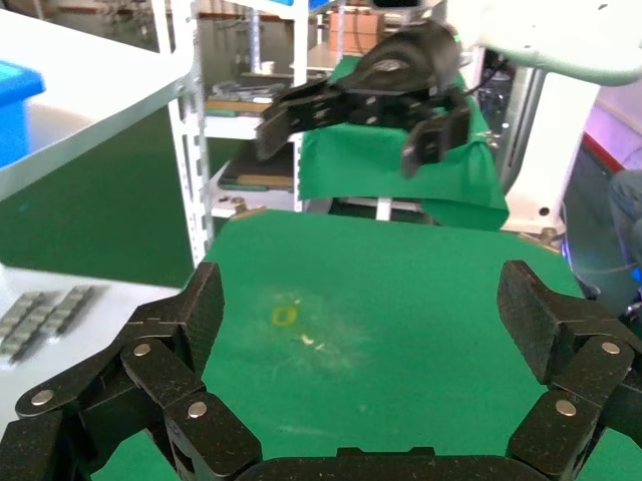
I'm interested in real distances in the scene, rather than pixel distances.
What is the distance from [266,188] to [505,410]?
1441 millimetres

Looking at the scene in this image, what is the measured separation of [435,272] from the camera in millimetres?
681

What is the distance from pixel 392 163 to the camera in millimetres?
1391

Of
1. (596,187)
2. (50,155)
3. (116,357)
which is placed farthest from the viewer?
(596,187)

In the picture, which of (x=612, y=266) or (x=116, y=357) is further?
(x=612, y=266)

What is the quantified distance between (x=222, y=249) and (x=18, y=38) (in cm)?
37.4

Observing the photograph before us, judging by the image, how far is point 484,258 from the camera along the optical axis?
723 millimetres

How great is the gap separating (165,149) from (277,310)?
2.597m

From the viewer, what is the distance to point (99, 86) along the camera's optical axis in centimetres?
51.9

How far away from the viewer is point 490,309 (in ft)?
2.015

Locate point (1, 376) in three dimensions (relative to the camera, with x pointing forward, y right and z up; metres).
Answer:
(0.598, -0.437, -0.186)

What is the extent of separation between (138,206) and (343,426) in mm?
2106

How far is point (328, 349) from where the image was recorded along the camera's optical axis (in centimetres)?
54.0

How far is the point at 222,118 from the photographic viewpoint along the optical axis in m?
1.577

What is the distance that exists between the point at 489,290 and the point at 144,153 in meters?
2.675

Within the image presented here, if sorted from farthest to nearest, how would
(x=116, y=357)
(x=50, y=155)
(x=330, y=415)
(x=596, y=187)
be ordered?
1. (x=596, y=187)
2. (x=330, y=415)
3. (x=50, y=155)
4. (x=116, y=357)

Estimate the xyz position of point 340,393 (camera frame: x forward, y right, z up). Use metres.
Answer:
(0.486, 0.022, -0.171)

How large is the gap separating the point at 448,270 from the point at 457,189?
725mm

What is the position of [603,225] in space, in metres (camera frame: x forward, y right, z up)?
(2.399, 1.583, 0.082)

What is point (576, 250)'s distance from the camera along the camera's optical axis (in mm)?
2187

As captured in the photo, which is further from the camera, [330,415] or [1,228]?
[1,228]

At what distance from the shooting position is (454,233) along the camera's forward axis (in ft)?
2.564

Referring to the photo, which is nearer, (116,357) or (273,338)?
(116,357)
